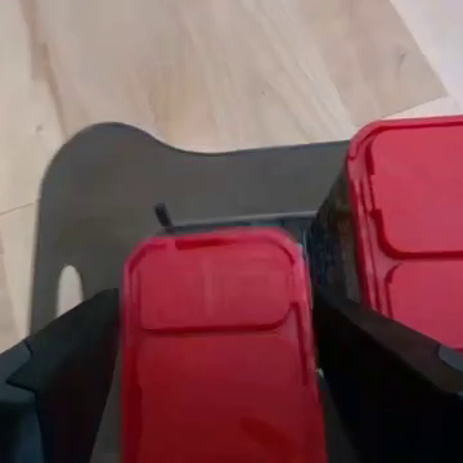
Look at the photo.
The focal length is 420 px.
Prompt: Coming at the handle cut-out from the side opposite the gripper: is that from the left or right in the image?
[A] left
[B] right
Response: A

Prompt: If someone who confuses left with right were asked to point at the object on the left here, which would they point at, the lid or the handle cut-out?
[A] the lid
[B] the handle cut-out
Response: A

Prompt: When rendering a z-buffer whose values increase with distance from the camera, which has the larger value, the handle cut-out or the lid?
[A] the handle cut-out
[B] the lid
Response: A

